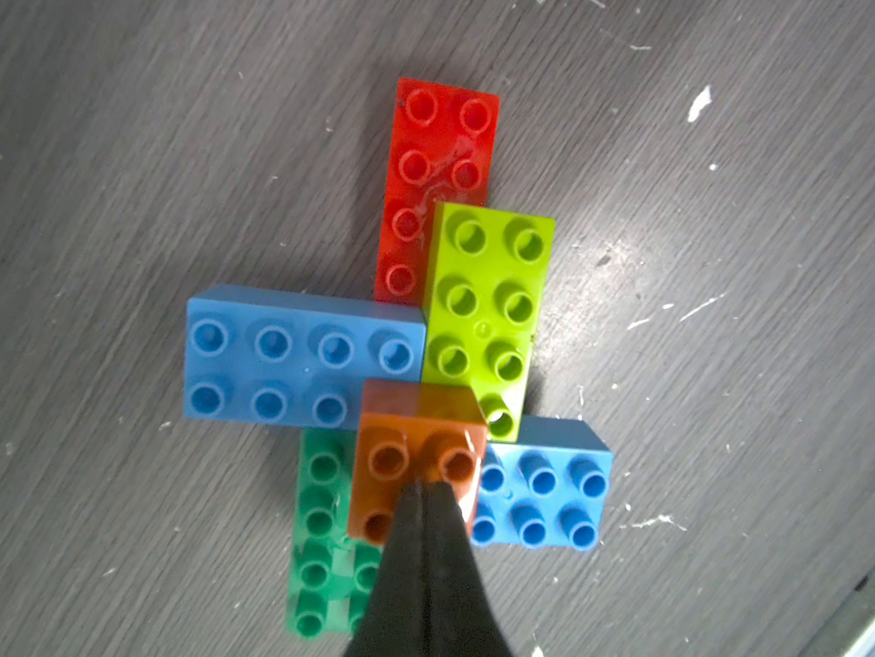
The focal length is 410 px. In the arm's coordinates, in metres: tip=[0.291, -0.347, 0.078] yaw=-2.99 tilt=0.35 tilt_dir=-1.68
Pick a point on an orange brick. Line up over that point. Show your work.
Orange brick: pixel (416, 417)
Spot straight below the gripper: (403, 397)
Gap right in the picture ~ 0.000 m
Gap up in the picture ~ 0.020 m (as if seen from straight overhead; perspective puts the point's pixel below the landing spot)
Picture right, in the arm's axes = (cos(yaw), sin(yaw)) = (cos(-2.99), sin(-2.99)) = (-0.989, -0.151)
Picture up, in the arm's axes = (-sin(yaw), cos(yaw)) = (0.151, -0.989)
Move = gap right * picture right + gap up * picture up = 0.000 * (-0.989, -0.151) + 0.020 * (0.151, -0.989) = (0.003, -0.020) m
Goal = tip + move = (0.291, -0.347) + (0.003, -0.020) = (0.294, -0.367) m
Length of the move = sqrt(0.003**2 + (-0.020)**2) = 0.02022 m
Lined up to begin with (within 0.02 m)? 0.02022 >= 0.02, so no
